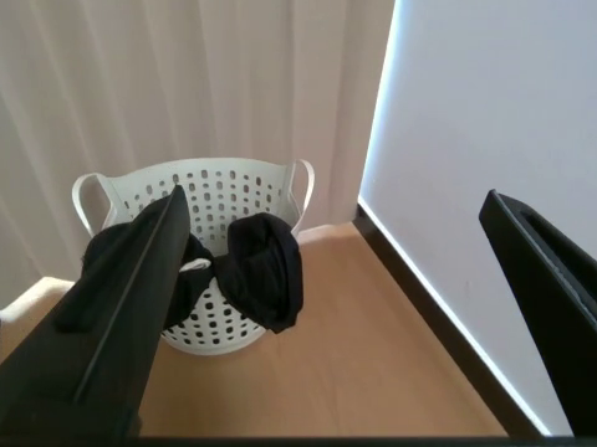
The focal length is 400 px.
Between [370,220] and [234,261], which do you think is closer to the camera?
[234,261]

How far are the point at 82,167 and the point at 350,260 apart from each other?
2.440ft

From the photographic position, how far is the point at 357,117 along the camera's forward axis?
1.02 metres

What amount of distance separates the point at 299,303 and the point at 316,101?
1.588 ft

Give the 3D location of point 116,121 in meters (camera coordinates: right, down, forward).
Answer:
(-0.368, -0.208, 0.820)

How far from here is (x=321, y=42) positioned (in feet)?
2.81

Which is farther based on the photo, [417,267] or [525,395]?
[417,267]

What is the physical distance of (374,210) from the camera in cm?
117.8

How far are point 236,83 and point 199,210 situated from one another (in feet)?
1.14

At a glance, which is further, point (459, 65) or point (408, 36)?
point (408, 36)

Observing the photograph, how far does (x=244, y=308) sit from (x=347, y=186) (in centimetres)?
56.9

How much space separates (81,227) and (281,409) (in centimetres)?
61.9

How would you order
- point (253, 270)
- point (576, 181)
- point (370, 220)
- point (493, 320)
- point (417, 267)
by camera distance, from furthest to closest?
point (370, 220)
point (417, 267)
point (493, 320)
point (253, 270)
point (576, 181)

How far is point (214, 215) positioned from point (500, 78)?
73.1 cm

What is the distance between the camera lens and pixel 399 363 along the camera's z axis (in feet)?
3.13

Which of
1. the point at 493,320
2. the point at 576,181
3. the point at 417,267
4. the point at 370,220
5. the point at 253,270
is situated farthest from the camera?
the point at 370,220

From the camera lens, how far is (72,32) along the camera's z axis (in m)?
0.69

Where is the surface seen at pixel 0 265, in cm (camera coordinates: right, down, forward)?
(-69.4, 9.7, 94.3)

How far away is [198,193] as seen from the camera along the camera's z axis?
102.7 centimetres

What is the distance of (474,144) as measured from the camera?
29.80 inches

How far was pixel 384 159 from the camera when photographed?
1.06m

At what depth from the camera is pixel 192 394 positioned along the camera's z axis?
0.88 meters

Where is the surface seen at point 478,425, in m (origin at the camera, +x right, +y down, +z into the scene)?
(0.384, 0.431, 0.846)
